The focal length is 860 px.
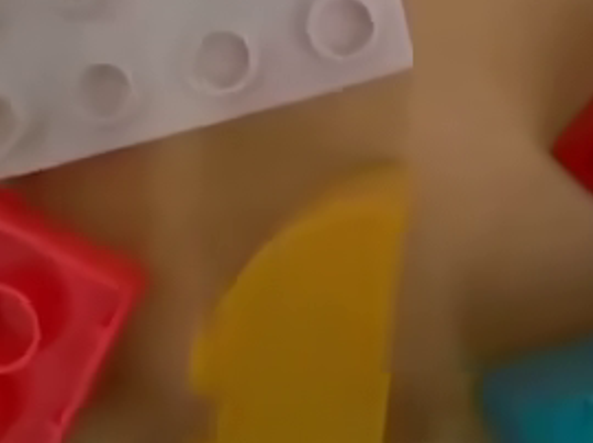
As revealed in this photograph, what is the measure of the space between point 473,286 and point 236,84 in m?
0.046

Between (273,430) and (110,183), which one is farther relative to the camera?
(110,183)

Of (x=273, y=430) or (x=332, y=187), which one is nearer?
(x=273, y=430)

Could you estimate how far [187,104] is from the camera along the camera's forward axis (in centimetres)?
12.1

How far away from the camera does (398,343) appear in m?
0.131

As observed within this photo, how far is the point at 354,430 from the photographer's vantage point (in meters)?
0.102

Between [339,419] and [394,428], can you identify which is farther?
[394,428]

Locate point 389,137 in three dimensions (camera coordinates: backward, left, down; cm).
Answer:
(-12.5, -1.4, -1.2)

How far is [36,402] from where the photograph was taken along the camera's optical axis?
132 mm

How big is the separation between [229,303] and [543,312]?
0.051 meters

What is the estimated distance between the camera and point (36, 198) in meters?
0.134

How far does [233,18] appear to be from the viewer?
11.8 cm

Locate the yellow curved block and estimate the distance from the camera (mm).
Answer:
(310,419), 103 mm

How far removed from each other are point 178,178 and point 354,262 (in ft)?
0.137

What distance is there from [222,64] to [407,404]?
0.193 feet

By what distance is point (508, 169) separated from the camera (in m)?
0.124

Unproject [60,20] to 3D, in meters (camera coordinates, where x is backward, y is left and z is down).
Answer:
(-0.122, 0.033, -0.028)

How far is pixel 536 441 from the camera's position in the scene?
0.116 meters
